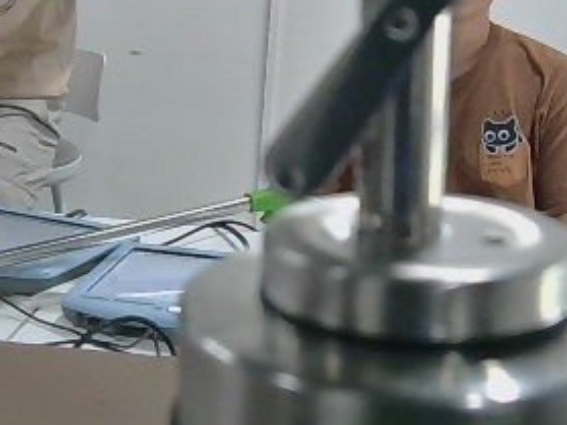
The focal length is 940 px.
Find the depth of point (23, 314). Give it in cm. I'd estimate 98.5 centimeters.
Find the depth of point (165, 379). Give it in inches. I'd say 25.1 inches.
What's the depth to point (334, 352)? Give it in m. The depth is 0.221 meters.
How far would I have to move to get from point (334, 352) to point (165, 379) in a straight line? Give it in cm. About 43.4 centimeters.
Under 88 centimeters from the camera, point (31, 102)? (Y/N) N
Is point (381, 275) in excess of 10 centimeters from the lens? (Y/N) Y
